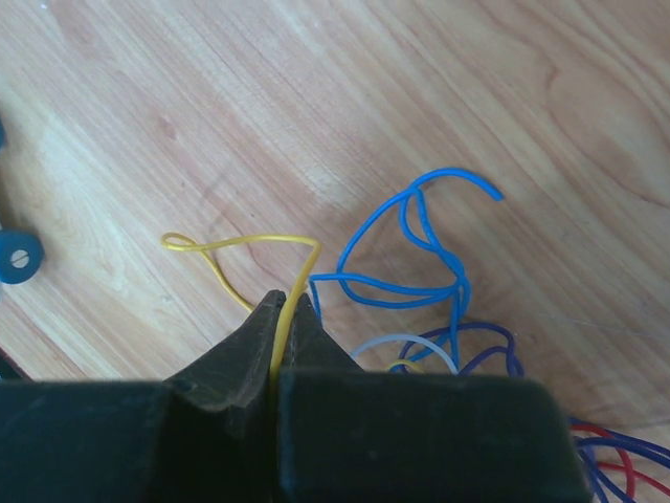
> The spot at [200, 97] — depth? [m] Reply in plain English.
From the lens, the spot at [200, 97] is about 0.148 m away.
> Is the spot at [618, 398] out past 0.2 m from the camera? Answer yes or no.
no
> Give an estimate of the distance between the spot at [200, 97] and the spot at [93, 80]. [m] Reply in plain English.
Straight-line distance, the spot at [200, 97] to the spot at [93, 80]: 0.049 m.
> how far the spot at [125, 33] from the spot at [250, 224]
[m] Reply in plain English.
From the spot at [125, 33] to the spot at [250, 224] it is 0.079 m.
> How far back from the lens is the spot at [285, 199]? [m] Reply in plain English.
The spot at [285, 199] has a depth from the camera of 0.154 m.
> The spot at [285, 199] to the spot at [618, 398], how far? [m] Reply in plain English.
The distance of the spot at [285, 199] from the spot at [618, 398] is about 0.121 m.
